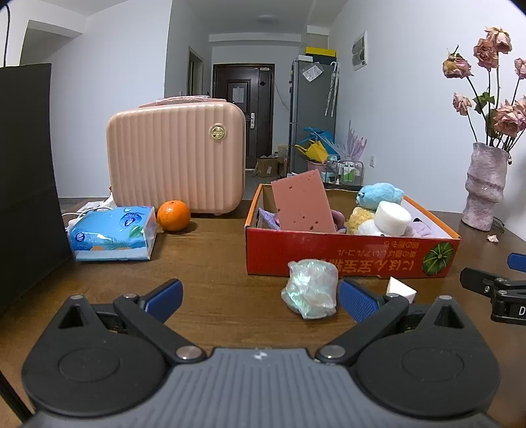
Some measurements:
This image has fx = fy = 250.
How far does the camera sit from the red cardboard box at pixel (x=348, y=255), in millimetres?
roughly 304mm
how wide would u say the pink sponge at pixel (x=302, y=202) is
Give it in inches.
roughly 2.8in
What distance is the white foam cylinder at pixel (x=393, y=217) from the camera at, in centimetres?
roughly 34.2cm
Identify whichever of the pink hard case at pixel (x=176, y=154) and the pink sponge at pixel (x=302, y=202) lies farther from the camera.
the pink hard case
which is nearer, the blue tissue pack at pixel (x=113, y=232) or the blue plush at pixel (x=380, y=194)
the blue tissue pack
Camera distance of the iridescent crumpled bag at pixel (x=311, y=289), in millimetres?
roughly 236mm
